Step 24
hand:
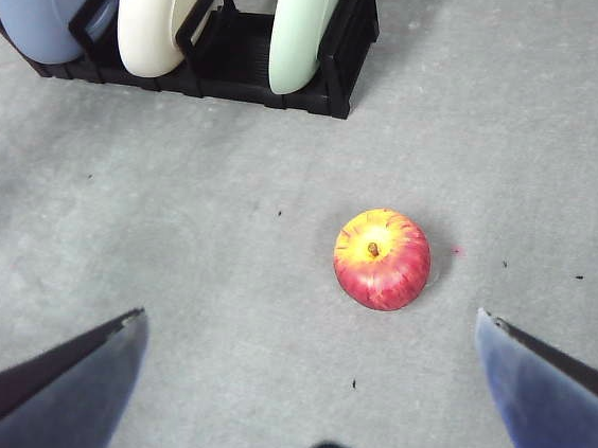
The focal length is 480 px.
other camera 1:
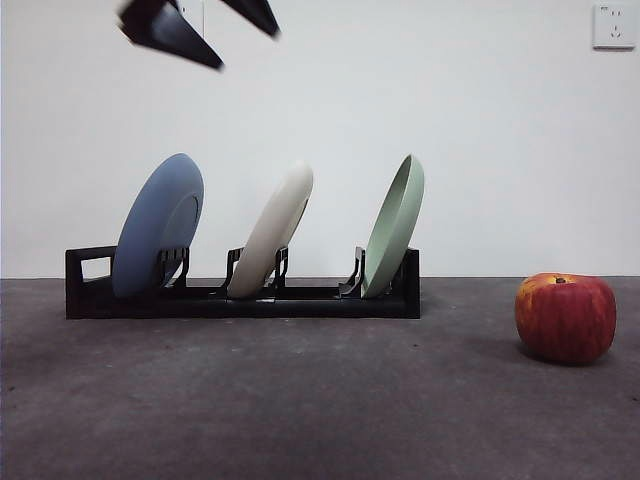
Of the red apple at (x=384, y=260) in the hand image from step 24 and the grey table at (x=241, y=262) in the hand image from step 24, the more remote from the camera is the grey table.
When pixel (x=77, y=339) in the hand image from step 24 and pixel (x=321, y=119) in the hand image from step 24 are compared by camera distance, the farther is pixel (x=321, y=119) in the hand image from step 24.
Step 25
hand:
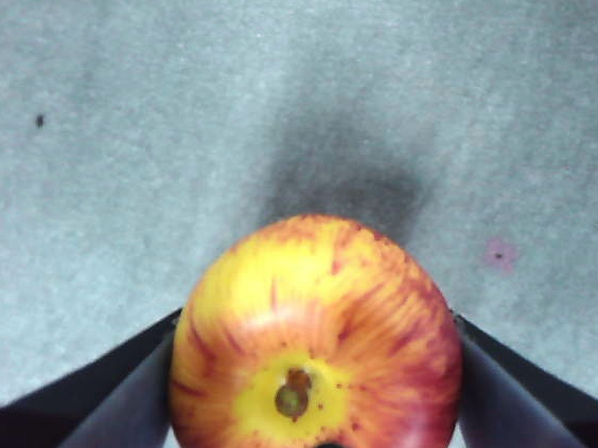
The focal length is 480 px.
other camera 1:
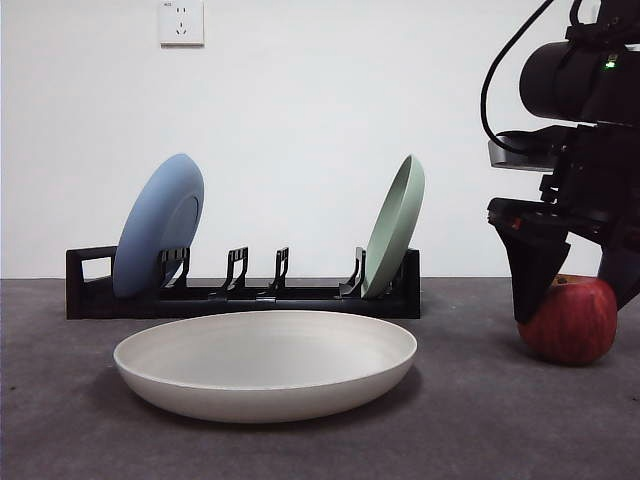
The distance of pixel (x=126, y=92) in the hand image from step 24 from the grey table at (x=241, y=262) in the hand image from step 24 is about 10.8 inches.
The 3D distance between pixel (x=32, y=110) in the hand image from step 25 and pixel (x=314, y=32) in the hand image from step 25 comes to 3.9 inches.
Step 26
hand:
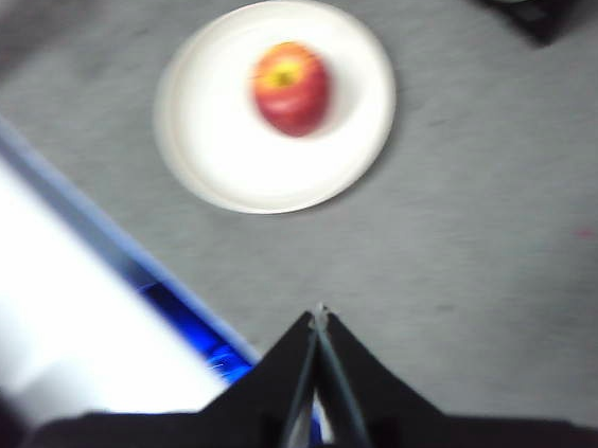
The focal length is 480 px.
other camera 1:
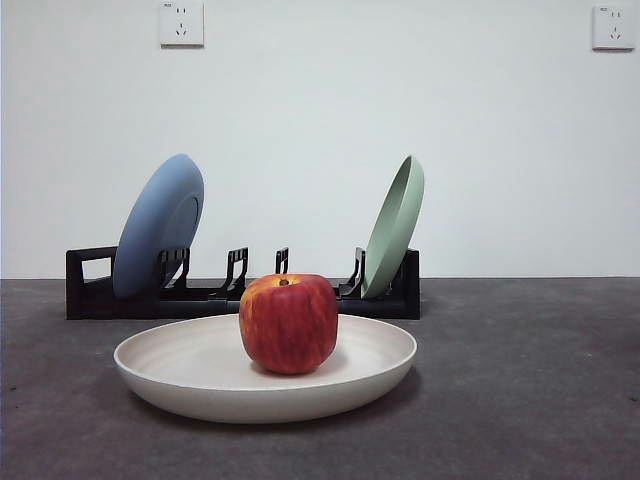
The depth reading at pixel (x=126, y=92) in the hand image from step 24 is 22.1 inches.
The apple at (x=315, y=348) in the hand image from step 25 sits 3.8 inches from the camera.
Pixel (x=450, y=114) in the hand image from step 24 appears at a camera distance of 17.5 inches.
